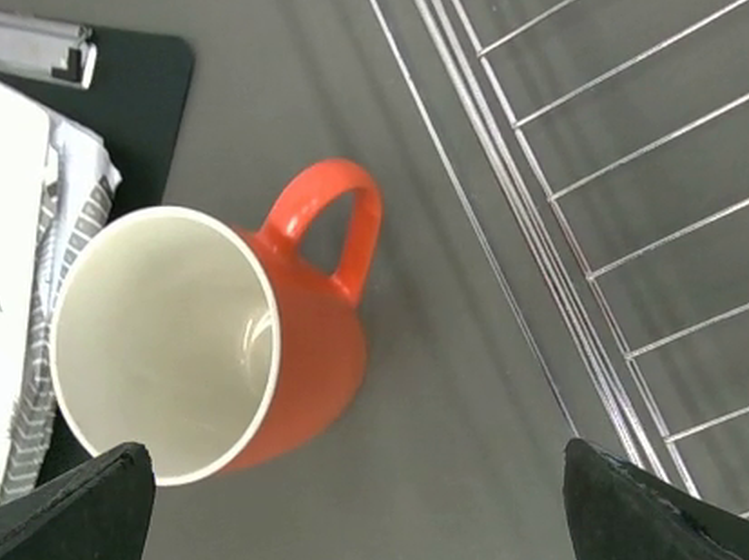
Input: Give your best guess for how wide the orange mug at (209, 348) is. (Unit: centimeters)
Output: 7.6 centimeters.
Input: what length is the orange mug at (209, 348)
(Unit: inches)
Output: 4.5 inches.
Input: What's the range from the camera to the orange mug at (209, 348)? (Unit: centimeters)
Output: 28.9 centimeters.
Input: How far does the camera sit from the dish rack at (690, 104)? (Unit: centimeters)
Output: 24.9 centimeters.
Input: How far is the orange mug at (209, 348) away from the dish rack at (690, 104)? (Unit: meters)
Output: 0.201 meters.
